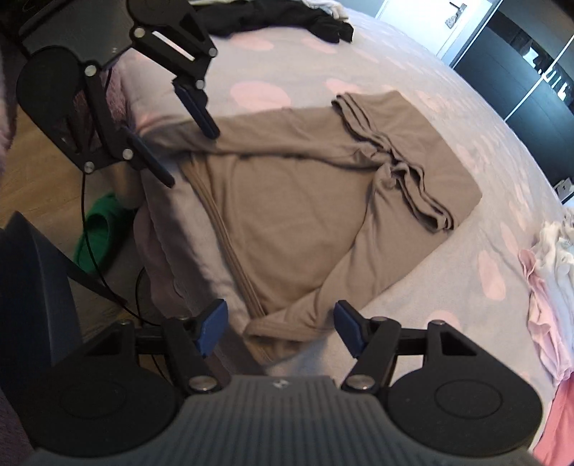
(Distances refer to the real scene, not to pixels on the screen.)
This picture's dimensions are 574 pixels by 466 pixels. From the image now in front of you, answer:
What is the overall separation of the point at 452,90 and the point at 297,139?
2.989ft

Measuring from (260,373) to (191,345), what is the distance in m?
0.111

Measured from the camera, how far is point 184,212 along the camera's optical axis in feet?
0.653

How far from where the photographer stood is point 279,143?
9.24 inches

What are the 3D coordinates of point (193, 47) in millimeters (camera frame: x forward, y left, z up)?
(147, 64, 137)

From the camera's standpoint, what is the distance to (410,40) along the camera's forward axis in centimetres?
109.8

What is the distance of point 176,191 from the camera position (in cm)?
20.3

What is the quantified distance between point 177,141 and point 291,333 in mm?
172

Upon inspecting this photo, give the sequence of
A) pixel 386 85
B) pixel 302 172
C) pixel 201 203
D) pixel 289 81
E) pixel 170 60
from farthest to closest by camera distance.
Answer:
1. pixel 386 85
2. pixel 289 81
3. pixel 302 172
4. pixel 201 203
5. pixel 170 60

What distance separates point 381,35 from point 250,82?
0.932m

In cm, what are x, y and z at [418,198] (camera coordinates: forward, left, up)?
(24.9, -13.9, 4.4)

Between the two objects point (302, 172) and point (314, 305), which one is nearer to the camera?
point (314, 305)

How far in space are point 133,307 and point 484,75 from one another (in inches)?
114.47

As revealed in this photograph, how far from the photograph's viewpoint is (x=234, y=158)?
220mm

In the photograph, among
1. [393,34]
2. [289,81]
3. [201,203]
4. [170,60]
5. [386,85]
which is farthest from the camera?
[393,34]

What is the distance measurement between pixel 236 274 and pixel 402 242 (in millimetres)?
145

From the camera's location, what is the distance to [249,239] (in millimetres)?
193

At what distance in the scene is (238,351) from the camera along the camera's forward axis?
0.588ft

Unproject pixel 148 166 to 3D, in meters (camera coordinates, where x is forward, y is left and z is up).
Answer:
(0.166, 0.094, 0.052)

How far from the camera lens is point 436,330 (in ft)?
0.261

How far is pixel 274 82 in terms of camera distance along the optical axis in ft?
0.995

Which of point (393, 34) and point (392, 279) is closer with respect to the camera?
point (392, 279)
